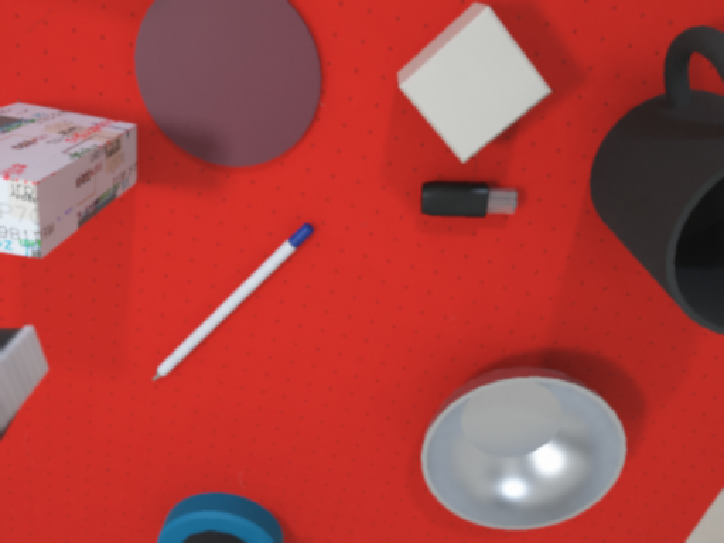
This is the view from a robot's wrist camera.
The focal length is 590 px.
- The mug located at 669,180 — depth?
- 0.232 metres.
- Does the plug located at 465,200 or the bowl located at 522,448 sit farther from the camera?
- The bowl.
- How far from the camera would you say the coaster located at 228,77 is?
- 0.291 metres.
